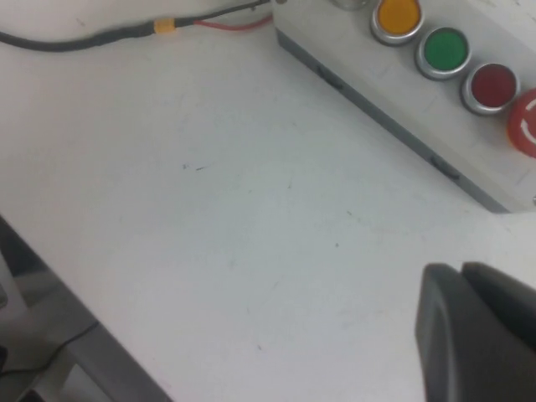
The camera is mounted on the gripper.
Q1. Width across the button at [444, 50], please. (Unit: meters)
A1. 0.03 m.

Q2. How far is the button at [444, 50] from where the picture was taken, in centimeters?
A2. 28 cm.

